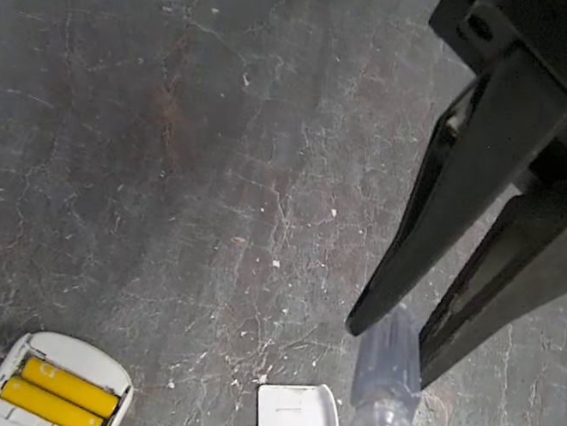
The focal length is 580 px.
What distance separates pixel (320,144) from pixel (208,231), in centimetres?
9.7
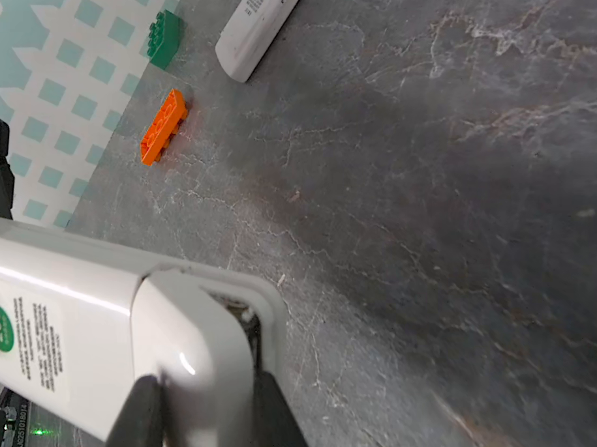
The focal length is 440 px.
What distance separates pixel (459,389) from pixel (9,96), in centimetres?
62.4
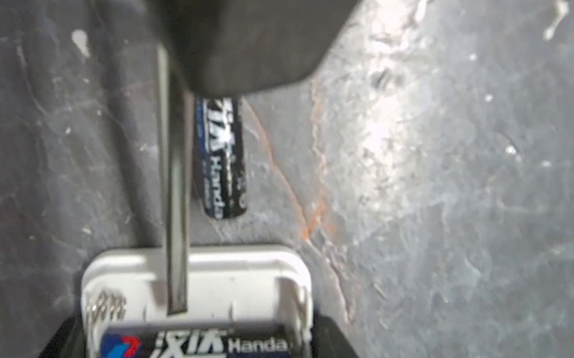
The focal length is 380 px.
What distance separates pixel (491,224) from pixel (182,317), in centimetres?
7.7
